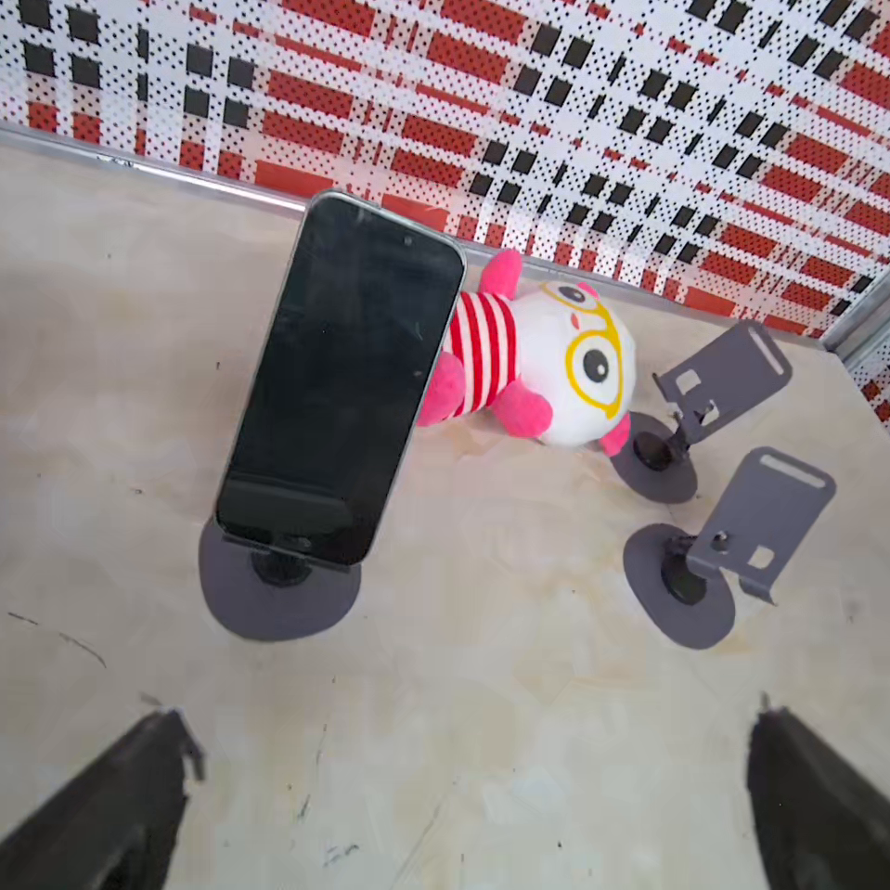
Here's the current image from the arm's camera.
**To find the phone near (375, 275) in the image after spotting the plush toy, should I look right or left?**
left

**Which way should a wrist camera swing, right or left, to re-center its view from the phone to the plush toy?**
right

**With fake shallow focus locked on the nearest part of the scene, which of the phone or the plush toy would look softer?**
the plush toy

